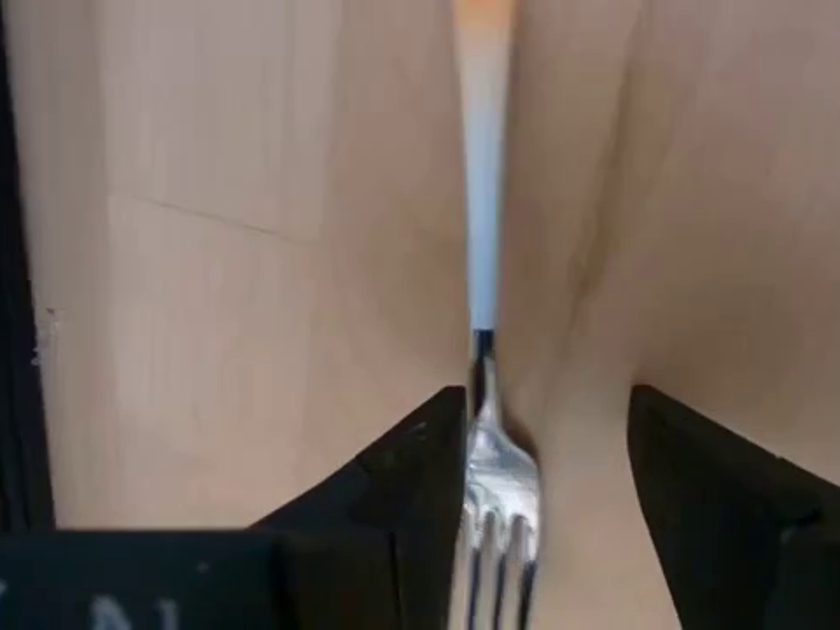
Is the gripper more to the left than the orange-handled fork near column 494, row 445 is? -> nope
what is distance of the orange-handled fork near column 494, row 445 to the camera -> Roughly 4.6 inches.
